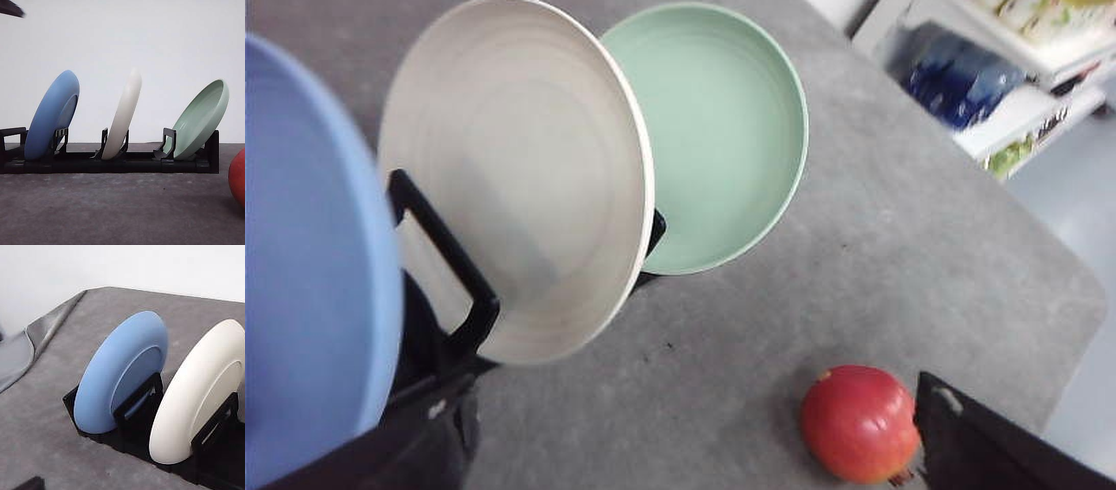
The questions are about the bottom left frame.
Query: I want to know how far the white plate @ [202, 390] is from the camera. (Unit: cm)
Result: 42.6 centimetres
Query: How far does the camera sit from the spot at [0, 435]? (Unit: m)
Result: 0.712 metres
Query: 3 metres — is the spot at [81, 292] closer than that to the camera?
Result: yes
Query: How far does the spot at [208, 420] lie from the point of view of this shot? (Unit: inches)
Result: 19.0 inches
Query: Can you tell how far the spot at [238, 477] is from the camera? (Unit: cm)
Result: 48.4 centimetres
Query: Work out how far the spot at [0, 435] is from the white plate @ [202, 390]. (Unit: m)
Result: 0.425 metres
